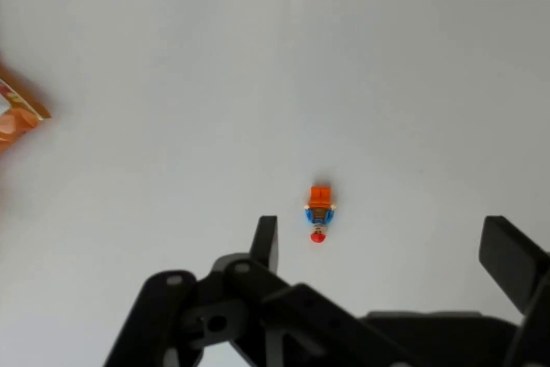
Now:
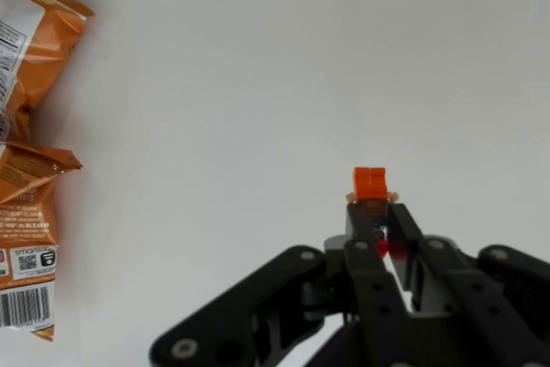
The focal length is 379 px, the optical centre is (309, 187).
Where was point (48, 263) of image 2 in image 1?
out of view
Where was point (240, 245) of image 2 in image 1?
[111, 326]
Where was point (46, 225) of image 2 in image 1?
out of view
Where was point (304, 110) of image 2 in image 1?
[196, 230]
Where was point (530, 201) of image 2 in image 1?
hidden
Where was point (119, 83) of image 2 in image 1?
[52, 169]
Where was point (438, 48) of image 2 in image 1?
[301, 213]
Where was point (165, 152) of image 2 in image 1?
[71, 233]
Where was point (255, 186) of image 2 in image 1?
[139, 279]
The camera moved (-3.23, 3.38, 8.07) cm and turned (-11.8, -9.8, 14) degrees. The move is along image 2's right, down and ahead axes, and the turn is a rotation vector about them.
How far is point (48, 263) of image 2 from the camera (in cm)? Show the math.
Match in image 1: out of view, so can't triangulate
Depth ≈ 26.2 cm
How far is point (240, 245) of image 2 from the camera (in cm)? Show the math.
Match in image 1: (111, 326)
Lens distortion: small
Without the rotation = (111, 326) rotated by (11.8, 9.8, -14) degrees = (221, 268)
Disparity in y = 268 - 245 = 23 px
Pixels from centre = 268 - 187 = 81 px
Depth = (focal length · move down - pixels from centre · move ahead) / disparity = (379 · 3.38 - 81 · 8.07) / 23 = (1281.02 - 653.67) / 23 = 627.35 / 23 = 27.3 cm
